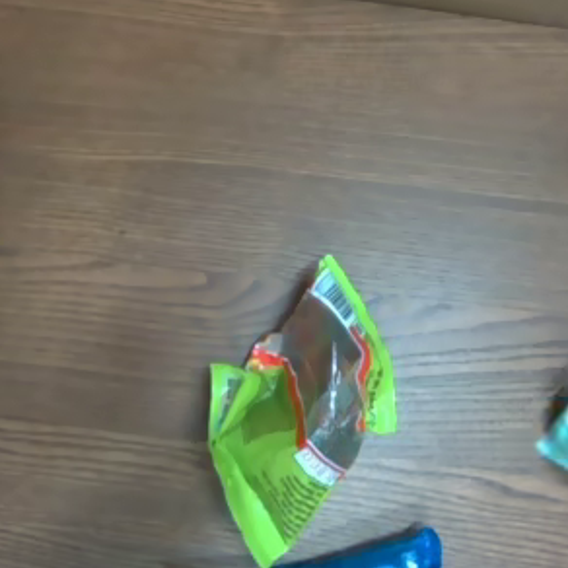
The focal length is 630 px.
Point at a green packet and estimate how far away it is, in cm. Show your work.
Location: (298, 403)
Edge pixels: (222, 483), (378, 336)
Apparent span = √((378 - 222)² + (483 - 336)²) = 214 px
Physical span ≈ 14.2 cm
Depth = focal length × physical span / apparent span = 630 × 14.2 / 214 = 41.8 cm
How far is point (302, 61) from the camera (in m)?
0.533
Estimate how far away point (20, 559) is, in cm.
42.9
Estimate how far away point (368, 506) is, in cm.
44.9
